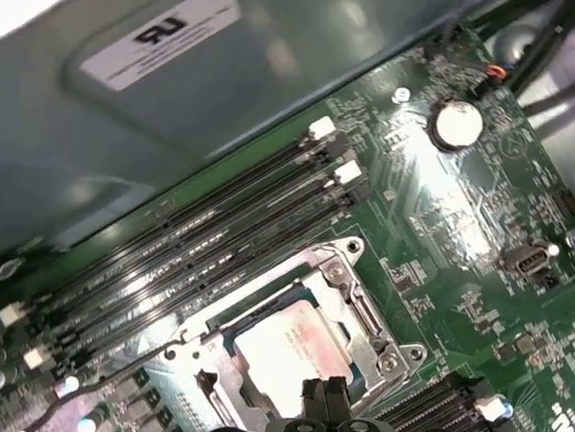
i need the depth for the cpu seen at (279, 353)
I need it in centimetres. Reply in plain English.
Around 18.5 cm.

How much distance separates the camera from the point at (208, 235) in centimetres? Reply in plain English.
I'd say 19.1 cm.

I need to know which of the point at (374, 0) and the point at (442, 65) is farther from the camera. Reply in plain English.
The point at (442, 65) is more distant.

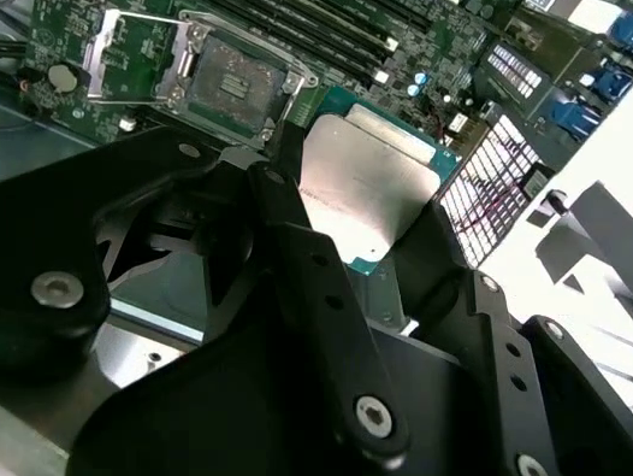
i need the depth for the chip seen at (364, 178)
I need it in centimetres. Reply in plain English.
Around 14.3 cm.

How much distance separates the camera from the point at (487, 210) in centimetres? Reply in plain English.
I'd say 26.2 cm.

I need to know which of the point at (237, 353) and the point at (572, 145) is farther from the camera. Reply in plain English.
The point at (572, 145) is more distant.

